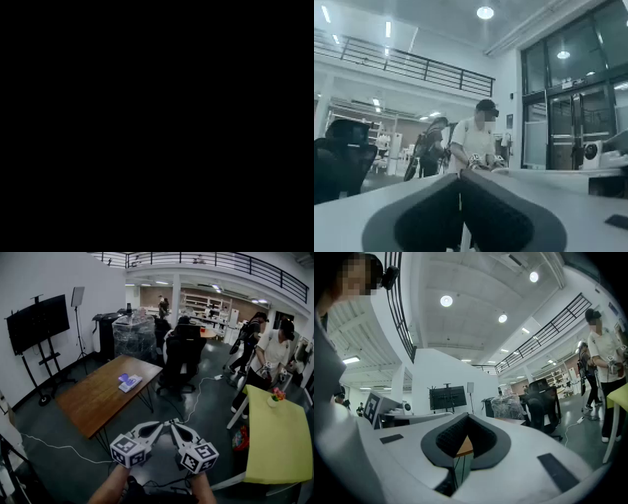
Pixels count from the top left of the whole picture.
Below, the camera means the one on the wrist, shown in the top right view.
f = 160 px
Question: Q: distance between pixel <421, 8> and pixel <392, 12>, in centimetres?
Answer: 102.3 cm

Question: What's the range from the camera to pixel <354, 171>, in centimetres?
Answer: 104.1 cm

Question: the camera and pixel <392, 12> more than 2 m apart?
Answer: Yep

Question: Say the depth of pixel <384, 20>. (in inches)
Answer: 196.8 in

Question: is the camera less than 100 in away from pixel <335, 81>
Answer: Nope

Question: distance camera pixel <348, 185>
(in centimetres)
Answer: 101.7 cm

